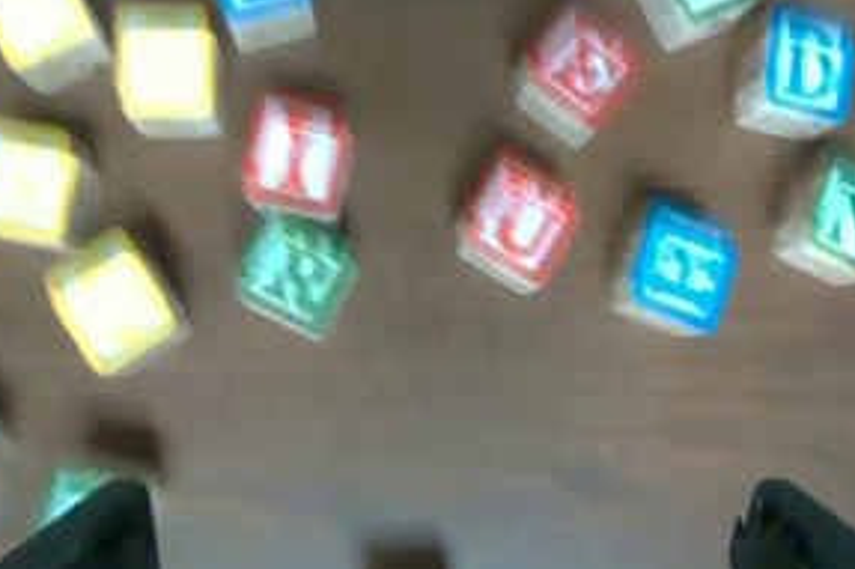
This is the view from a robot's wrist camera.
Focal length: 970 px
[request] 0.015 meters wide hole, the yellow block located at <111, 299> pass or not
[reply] Nope.
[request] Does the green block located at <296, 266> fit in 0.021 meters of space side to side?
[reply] Nope.
